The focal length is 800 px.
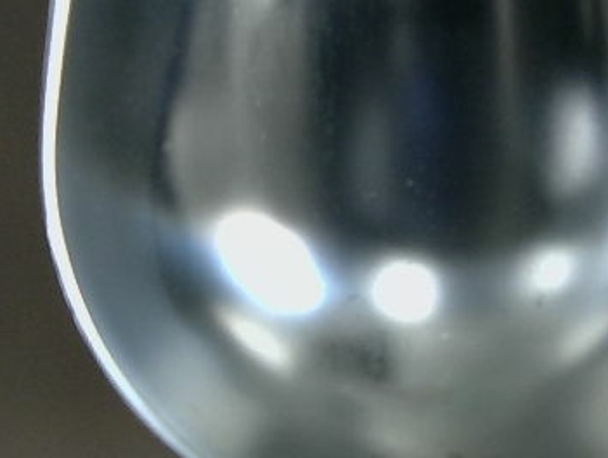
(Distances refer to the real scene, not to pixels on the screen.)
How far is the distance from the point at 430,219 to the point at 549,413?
0.03 metres

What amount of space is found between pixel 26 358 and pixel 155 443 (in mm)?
31

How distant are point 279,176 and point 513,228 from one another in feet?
0.12

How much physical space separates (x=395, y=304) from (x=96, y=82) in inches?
2.13

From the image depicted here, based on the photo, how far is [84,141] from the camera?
4.44 inches

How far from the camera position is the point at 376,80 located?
12.6cm

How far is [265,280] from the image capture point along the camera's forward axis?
0.12m

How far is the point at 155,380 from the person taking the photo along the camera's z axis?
10.8 cm

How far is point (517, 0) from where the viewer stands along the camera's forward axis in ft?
0.40

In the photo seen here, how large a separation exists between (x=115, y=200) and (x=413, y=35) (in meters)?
0.05

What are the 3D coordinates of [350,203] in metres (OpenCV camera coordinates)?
(0.007, -0.004, 0.125)

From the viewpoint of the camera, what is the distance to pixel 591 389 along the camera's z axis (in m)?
0.11

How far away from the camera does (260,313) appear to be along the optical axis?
4.68 inches

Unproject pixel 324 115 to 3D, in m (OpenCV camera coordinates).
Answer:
(0.003, -0.018, 0.125)

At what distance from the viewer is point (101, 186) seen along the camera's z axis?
0.373 ft

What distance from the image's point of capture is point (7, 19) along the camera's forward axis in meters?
0.14

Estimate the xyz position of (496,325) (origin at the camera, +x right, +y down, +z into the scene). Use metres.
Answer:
(0.029, 0.015, 0.120)
